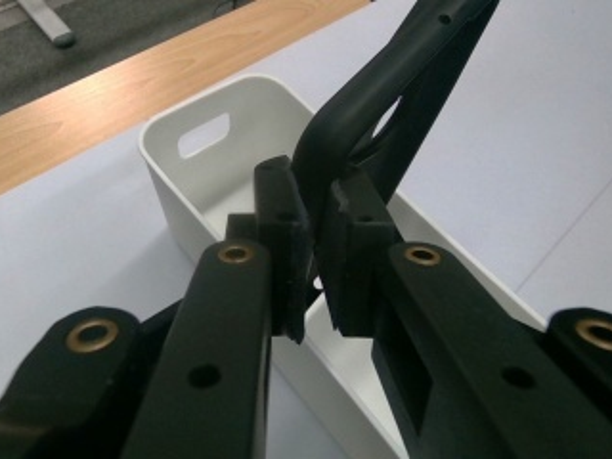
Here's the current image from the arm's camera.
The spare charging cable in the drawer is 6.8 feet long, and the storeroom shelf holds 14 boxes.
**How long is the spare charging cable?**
The spare charging cable is 6.8 feet long.

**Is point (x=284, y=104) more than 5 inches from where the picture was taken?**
yes

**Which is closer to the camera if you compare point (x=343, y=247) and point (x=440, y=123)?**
Point (x=343, y=247) is closer.

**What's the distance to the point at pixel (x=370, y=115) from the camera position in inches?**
Approximately 4.0 inches.

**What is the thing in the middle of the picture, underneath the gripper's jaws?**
It is a white open-topped bin with a handle hole in one end.

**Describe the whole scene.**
A black gripper is holding a smooth black object above an open white bin. The bin sits on a pale tabletop with a wood-coloured strip along its edge. Dark flooring and part of a light-coloured leg show in the top left corner.

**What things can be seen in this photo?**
Gripper jaws, a black object, a white bin, a table surface, a wooden edge, dark floor

